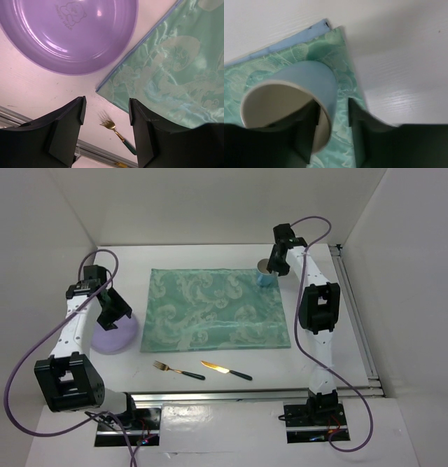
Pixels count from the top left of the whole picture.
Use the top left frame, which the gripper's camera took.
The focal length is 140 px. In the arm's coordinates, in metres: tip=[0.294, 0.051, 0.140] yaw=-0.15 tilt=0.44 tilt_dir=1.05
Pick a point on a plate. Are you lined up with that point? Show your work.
Plate: pixel (70, 35)
Spot straight below the gripper: (98, 67)
Error right in the image ≈ -0.044 m
Error up in the image ≈ 0.052 m
Image right, in the arm's axes = (cos(yaw), sin(yaw)) = (cos(-0.15), sin(-0.15)) = (0.989, -0.149)
Image up, in the arm's axes = (-sin(yaw), cos(yaw)) = (0.149, 0.989)
Move = error right * image right + error up * image up = -0.044 * (0.989, -0.149) + 0.052 * (0.149, 0.989) = (-0.036, 0.058) m
Target = tip + move = (0.294, 0.051) + (-0.036, 0.058) = (0.258, 0.109) m
Length of the move = sqrt((-0.036)^2 + 0.058^2) = 0.068 m
Lined up (within 0.02 m)? 0.068 >= 0.02, so no
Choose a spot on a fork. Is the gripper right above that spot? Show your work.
Fork: pixel (115, 131)
Spot straight below the gripper: (98, 67)
Error right in the image ≈ 0.039 m
Error up in the image ≈ -0.190 m
Image right, in the arm's axes = (cos(yaw), sin(yaw)) = (cos(-0.15), sin(-0.15)) = (0.989, -0.149)
Image up, in the arm's axes = (-sin(yaw), cos(yaw)) = (0.149, 0.989)
Move = error right * image right + error up * image up = 0.039 * (0.989, -0.149) + (-0.190) * (0.149, 0.989) = (0.010, -0.194) m
Target = tip + move = (0.294, 0.051) + (0.010, -0.194) = (0.304, -0.143) m
Length of the move = sqrt(0.010^2 + (-0.194)^2) = 0.194 m
Lined up (within 0.02 m)? 0.194 >= 0.02, so no
